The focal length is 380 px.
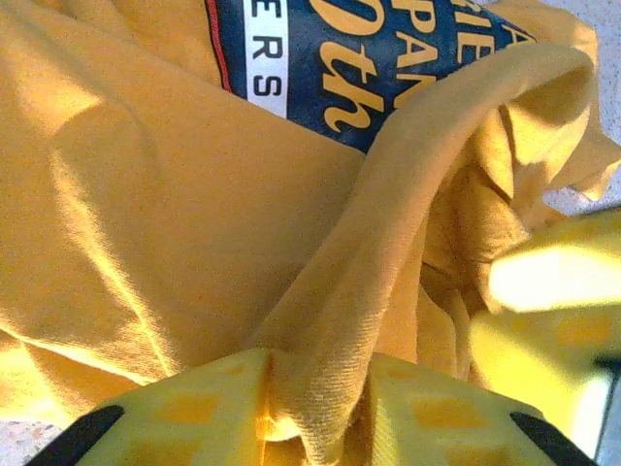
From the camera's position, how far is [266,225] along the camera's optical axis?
0.458ft

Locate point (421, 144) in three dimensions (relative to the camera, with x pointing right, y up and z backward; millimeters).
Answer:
(33, 26, -112)

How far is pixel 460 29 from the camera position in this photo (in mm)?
176

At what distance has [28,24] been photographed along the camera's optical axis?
0.117m

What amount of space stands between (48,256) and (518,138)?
192mm

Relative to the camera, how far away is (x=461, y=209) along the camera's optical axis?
0.591 ft

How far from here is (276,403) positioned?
8.1 centimetres

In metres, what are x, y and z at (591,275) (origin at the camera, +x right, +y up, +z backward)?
(0.084, -0.013, -0.112)

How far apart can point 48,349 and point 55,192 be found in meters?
0.050

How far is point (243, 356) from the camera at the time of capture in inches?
3.31

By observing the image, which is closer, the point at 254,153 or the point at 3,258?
the point at 3,258

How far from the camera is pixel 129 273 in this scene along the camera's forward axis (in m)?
0.115

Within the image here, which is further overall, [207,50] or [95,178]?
[207,50]

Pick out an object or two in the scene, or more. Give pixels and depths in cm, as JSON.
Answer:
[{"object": "shirt", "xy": [147, 194], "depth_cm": 12.5}]

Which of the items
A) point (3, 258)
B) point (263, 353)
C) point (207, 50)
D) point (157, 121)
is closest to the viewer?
point (263, 353)

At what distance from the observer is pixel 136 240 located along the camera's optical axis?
0.119 metres

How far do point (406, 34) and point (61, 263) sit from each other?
163 millimetres

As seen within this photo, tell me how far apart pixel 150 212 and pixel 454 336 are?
0.135 meters
